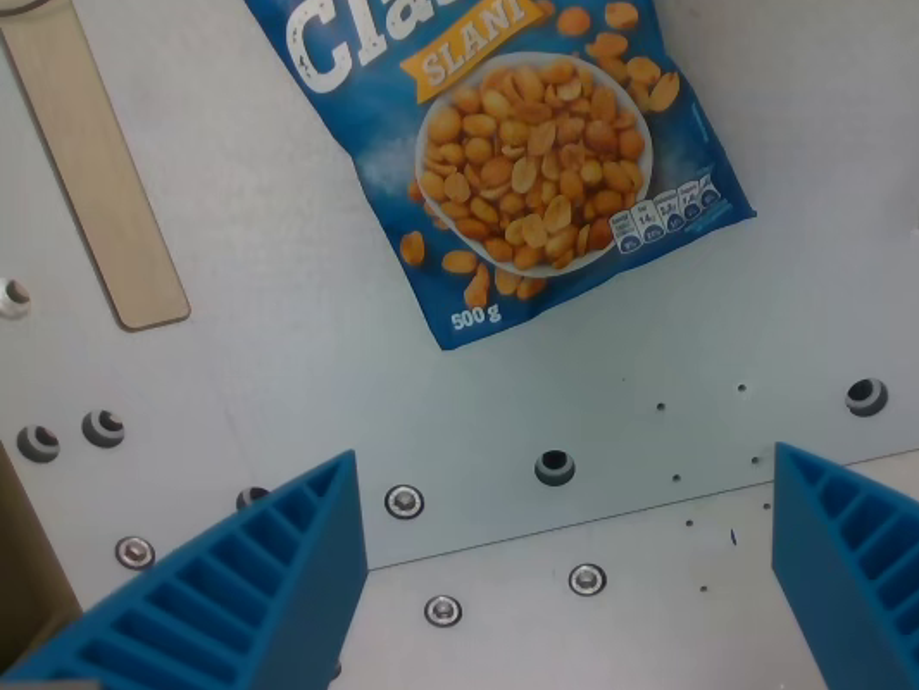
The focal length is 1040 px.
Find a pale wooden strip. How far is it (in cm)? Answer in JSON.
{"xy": [95, 164], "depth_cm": 33.4}
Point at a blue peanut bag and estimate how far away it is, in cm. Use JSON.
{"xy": [500, 144], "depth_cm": 32.3}
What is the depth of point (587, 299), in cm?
35.6
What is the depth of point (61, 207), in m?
0.339
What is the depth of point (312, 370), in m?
0.366
